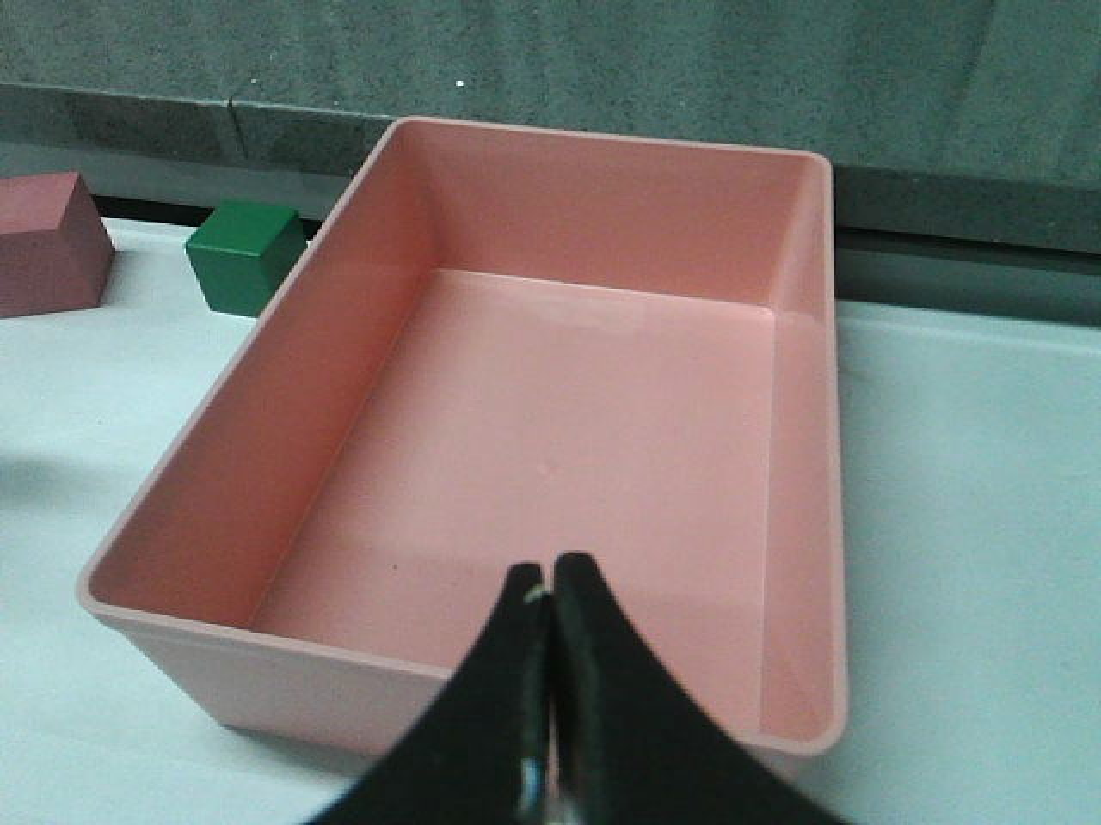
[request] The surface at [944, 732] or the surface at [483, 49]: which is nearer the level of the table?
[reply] the surface at [944, 732]
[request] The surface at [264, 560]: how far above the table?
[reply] around 1.6 cm
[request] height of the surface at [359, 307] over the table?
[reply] around 4.9 cm
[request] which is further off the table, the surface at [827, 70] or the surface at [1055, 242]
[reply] the surface at [827, 70]
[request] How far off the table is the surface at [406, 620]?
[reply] around 0.0 cm
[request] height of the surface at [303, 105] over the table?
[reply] around 9.3 cm
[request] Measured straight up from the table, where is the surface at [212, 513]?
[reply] around 6.4 cm
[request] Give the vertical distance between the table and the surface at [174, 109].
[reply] around 8.5 cm
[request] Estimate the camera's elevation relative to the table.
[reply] around 33.7 cm
